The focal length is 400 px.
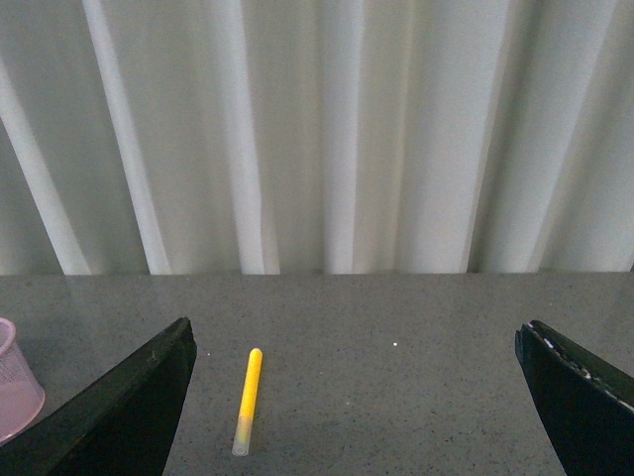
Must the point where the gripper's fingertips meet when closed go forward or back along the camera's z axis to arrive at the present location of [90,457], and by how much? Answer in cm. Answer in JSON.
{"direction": "back", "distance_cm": 3.7}

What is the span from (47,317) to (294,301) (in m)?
0.358

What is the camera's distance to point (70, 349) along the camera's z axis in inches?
19.97

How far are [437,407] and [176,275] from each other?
45.0cm

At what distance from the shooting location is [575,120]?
50.8cm

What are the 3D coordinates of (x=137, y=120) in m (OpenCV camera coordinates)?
(-0.242, -0.164, 0.526)

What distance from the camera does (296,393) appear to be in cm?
44.0

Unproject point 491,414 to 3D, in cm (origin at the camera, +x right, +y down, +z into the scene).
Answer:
(18.3, 17.9, 41.0)

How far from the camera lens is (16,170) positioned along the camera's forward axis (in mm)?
604

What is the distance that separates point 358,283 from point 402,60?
328mm

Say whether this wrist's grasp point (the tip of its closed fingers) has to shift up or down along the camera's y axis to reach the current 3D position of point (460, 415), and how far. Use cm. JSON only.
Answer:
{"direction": "down", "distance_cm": 15.8}

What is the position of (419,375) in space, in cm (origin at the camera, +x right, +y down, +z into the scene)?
(11.9, 15.5, 45.9)

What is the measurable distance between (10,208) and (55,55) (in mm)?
273

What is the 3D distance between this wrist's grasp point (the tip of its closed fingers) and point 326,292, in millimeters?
514

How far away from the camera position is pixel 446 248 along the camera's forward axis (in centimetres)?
63.1

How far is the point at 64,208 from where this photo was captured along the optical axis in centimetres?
59.4

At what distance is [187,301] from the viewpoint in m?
0.594

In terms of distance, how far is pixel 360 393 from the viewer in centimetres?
43.8

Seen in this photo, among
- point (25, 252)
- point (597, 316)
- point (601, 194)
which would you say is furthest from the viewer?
point (25, 252)

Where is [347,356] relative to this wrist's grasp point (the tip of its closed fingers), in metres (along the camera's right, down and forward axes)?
(0.029, 0.118, 0.387)

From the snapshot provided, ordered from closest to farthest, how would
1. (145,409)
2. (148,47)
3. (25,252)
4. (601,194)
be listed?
(145,409)
(148,47)
(601,194)
(25,252)

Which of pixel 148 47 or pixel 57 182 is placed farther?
pixel 57 182

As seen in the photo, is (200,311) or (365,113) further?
(200,311)

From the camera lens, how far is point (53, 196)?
0.581m

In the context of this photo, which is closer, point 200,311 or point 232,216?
point 200,311

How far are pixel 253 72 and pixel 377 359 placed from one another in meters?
0.387

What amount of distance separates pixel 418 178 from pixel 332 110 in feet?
0.557
